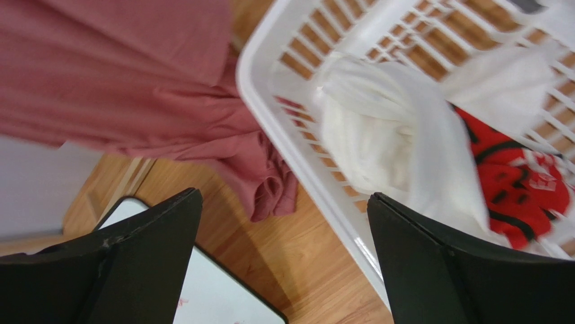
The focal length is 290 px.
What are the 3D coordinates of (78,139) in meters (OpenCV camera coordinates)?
(-0.342, -0.035, 0.478)

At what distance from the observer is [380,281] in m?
0.236

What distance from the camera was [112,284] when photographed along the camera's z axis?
0.244ft

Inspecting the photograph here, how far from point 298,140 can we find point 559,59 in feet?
0.900

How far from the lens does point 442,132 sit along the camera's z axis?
0.213 meters

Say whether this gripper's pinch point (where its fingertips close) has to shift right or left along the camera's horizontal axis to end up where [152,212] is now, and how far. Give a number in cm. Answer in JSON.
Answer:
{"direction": "left", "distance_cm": 4.7}

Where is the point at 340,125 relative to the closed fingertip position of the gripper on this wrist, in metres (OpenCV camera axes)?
(0.051, -0.049, 0.109)

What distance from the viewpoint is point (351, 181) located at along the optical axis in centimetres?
27.3

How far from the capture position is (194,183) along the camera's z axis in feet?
1.910

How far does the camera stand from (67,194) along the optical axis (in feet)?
2.754

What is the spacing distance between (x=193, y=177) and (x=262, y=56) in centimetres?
33.0

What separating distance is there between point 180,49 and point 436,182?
284mm

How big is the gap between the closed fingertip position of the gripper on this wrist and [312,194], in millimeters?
124

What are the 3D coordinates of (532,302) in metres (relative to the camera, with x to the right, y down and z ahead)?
(0.045, 0.026, 0.052)

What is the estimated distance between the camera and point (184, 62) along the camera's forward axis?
0.324 meters

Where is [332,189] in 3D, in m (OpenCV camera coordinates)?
(0.046, 0.027, 0.275)

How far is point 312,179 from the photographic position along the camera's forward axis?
0.275 metres

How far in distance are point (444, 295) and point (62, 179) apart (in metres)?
0.961

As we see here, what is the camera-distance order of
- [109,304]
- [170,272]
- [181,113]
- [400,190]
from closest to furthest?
[109,304]
[170,272]
[400,190]
[181,113]

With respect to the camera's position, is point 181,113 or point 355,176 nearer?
point 355,176

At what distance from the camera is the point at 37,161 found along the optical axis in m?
0.696

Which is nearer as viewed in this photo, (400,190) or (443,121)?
(443,121)

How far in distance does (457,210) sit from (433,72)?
0.664 feet

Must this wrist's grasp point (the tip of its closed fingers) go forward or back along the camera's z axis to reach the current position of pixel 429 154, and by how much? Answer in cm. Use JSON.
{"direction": "forward", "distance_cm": 6.4}

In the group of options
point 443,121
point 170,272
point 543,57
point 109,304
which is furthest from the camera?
point 543,57

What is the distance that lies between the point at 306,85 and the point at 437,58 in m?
0.169

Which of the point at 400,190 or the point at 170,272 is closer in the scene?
the point at 170,272
